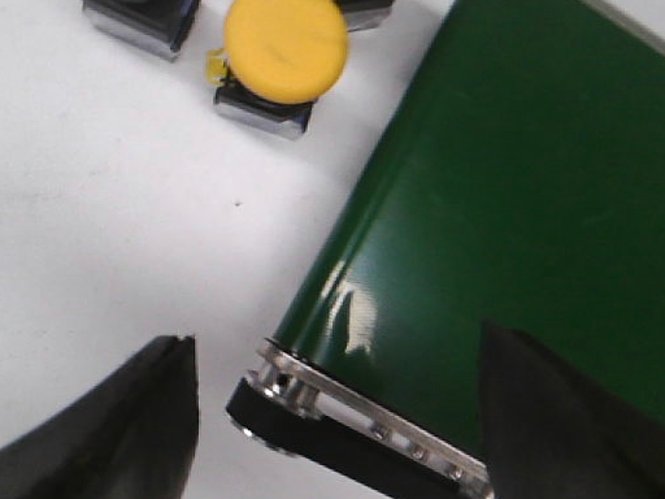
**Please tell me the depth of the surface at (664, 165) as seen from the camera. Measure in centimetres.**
Measured from the camera, the surface at (664, 165) is 22.0 centimetres away.

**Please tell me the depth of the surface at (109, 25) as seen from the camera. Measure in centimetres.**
Measured from the camera, the surface at (109, 25) is 23.8 centimetres away.

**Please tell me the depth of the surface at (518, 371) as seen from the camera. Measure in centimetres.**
Measured from the camera, the surface at (518, 371) is 10.0 centimetres away.

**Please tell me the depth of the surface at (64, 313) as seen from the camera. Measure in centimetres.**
Measured from the camera, the surface at (64, 313) is 24.8 centimetres away.

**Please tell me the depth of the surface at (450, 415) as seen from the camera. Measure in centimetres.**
Measured from the camera, the surface at (450, 415) is 20.3 centimetres away.

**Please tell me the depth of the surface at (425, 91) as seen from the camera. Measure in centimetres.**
Measured from the camera, the surface at (425, 91) is 20.9 centimetres away.

